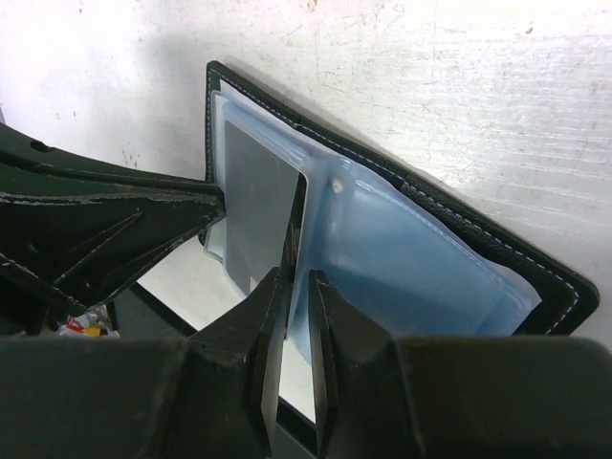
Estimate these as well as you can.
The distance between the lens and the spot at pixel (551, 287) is 10cm.
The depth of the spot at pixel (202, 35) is 17cm.
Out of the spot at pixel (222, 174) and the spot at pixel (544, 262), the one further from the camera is the spot at pixel (222, 174).
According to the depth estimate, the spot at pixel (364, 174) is 12cm from the camera.
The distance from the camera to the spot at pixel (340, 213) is 13cm.
